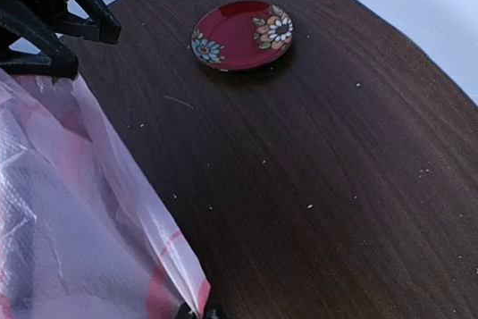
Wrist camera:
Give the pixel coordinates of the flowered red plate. (x=243, y=34)
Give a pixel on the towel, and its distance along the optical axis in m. not in frame
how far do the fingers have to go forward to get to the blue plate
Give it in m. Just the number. not visible
